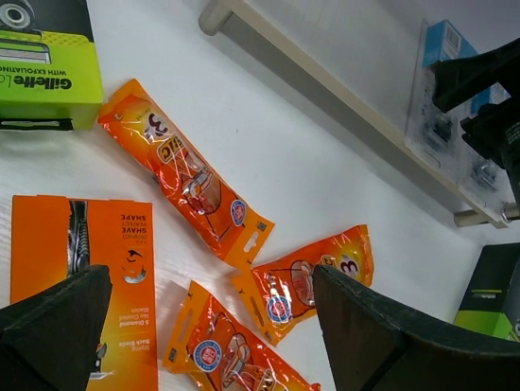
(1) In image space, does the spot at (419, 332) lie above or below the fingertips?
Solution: below
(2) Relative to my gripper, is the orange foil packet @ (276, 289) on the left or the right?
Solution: right
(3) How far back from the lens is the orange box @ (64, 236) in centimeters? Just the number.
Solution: 25.7
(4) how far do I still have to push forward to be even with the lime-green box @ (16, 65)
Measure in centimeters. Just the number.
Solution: 14.8
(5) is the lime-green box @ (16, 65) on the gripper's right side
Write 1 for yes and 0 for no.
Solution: 0
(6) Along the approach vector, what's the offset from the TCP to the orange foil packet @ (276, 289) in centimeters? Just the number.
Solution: 9.8
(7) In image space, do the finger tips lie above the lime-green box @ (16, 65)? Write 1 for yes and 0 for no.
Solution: 0
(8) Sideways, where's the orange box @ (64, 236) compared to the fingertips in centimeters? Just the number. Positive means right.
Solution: -10.6
